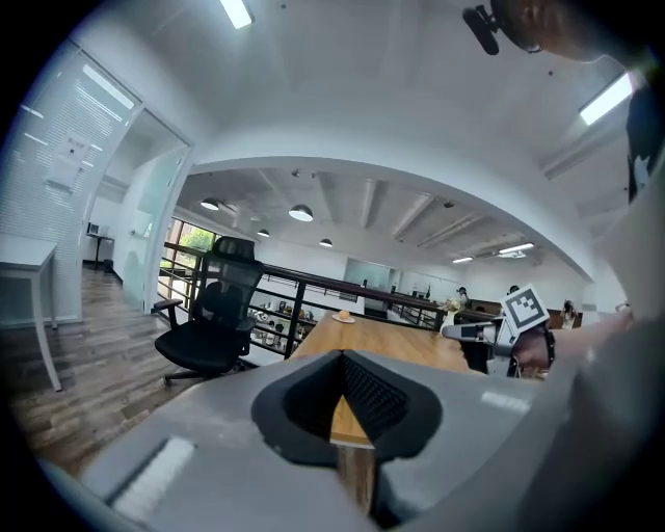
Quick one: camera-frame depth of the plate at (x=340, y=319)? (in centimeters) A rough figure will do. About 97 centimeters from the camera.
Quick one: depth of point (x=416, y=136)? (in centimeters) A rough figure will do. About 126 centimeters from the camera.
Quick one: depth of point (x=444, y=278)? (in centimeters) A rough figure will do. About 595 centimeters from the camera.
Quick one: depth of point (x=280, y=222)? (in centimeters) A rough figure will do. About 686 centimeters from the camera.
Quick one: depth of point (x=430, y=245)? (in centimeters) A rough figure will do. About 577 centimeters from the camera.
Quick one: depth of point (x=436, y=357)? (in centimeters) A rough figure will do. About 63 centimeters from the camera.
